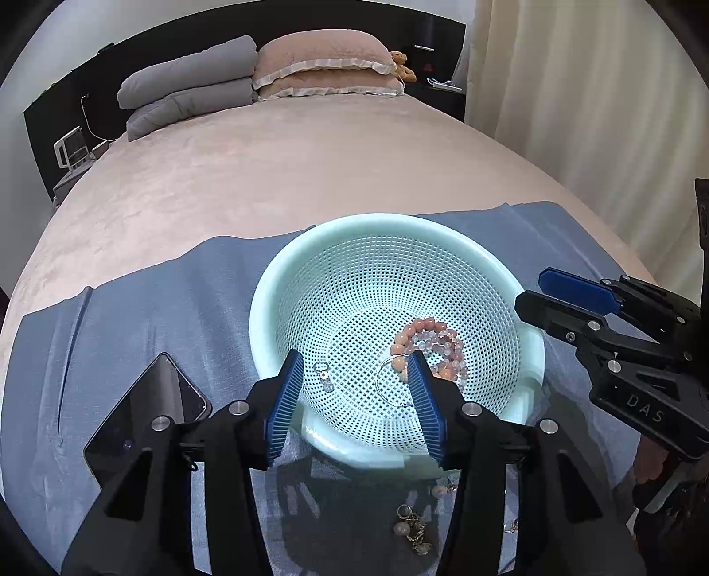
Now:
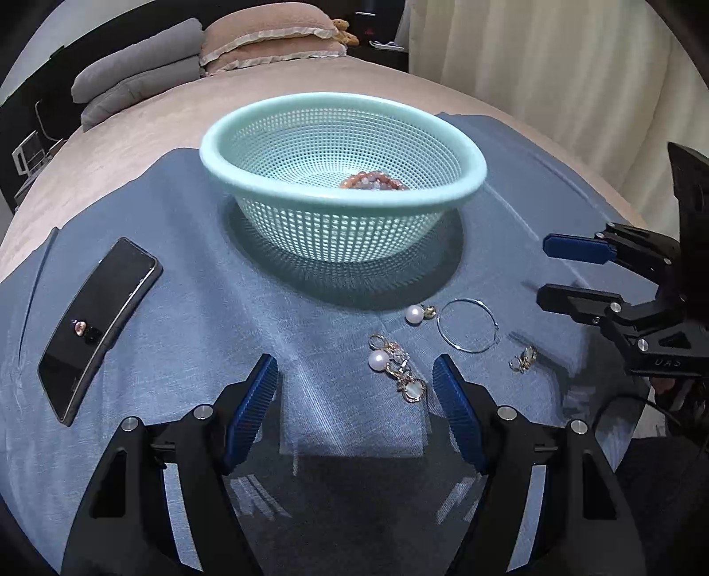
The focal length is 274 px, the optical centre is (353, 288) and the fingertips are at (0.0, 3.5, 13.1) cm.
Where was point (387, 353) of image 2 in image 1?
[409, 524]
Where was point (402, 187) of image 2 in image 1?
[456, 342]
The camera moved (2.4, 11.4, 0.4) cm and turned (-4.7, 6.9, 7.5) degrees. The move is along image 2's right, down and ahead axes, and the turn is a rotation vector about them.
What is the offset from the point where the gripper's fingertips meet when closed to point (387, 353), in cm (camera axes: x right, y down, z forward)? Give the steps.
Same point in image 1: (409, 524)
Lens distortion: too large to triangulate
Depth ≈ 15.4 cm
Right of the camera ≈ 2.0 cm
Down from the camera ≈ 3.8 cm
Offset = (right, down, depth) − fingertips = (2.0, 3.8, 15.4) − (0.0, 3.5, 13.1) = (2.0, 0.3, 2.3) cm
Is that point where the fingertips would close? no
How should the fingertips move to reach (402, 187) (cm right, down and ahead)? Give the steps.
Same point in image 1: (456, 342)
Lens distortion: too large to triangulate
Depth ≈ 24.8 cm
Right of the camera ≈ 4.6 cm
Down from the camera ≈ -9.7 cm
Offset = (right, down, depth) − fingertips = (4.6, -9.7, 24.8) − (0.0, 3.5, 13.1) = (4.6, -13.2, 11.7) cm
Is that point where the fingertips would close? no
